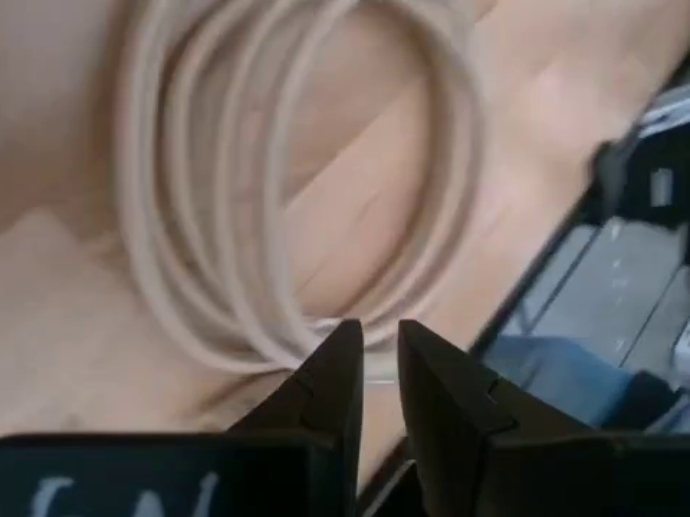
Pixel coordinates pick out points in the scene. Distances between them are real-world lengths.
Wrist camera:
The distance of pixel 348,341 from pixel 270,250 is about 6.7 centimetres.
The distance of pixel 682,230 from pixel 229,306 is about 53.4 centimetres.
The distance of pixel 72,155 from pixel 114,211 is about 1.7 centimetres.
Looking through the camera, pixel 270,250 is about 15.1 centimetres away.
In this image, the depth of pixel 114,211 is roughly 11.9 centimetres.
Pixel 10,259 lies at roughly 10.6 centimetres from the camera.
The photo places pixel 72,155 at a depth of 10.9 centimetres.
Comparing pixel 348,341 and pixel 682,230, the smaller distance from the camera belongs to pixel 348,341.
